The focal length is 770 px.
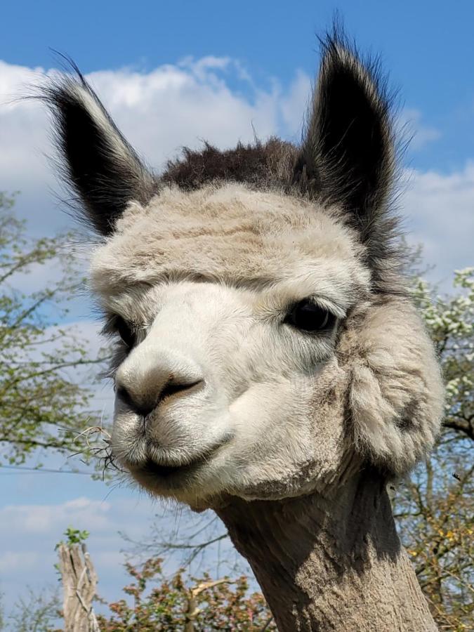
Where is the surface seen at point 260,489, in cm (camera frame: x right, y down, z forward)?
(9, 65, 290)

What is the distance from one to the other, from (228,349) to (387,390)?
706 millimetres

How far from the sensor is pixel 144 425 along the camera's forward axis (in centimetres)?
265

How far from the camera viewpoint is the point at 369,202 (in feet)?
11.5

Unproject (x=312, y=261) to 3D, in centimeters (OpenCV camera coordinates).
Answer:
(31, -22, 310)

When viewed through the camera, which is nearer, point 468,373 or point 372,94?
point 372,94

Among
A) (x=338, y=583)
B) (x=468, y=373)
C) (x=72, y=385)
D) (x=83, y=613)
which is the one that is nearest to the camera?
(x=338, y=583)

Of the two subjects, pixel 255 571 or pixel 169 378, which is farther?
pixel 255 571

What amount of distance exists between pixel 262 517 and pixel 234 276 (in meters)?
0.99

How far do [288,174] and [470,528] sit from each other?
7.11 meters

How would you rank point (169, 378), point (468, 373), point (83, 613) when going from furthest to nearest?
1. point (468, 373)
2. point (83, 613)
3. point (169, 378)

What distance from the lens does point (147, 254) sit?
3.16 meters

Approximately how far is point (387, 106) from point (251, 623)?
7.01 meters

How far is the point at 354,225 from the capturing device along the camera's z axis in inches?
137

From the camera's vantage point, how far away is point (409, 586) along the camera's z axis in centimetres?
321

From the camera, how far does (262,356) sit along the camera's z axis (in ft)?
9.75

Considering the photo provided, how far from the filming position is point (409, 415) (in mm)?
3174

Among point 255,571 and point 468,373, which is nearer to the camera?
point 255,571

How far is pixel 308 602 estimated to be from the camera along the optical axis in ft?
10.0

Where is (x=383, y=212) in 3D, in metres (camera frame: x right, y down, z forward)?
(0.67, -0.48, 3.52)

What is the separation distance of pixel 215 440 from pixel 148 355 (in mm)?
381

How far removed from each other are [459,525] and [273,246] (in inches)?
304

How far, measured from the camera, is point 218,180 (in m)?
3.46
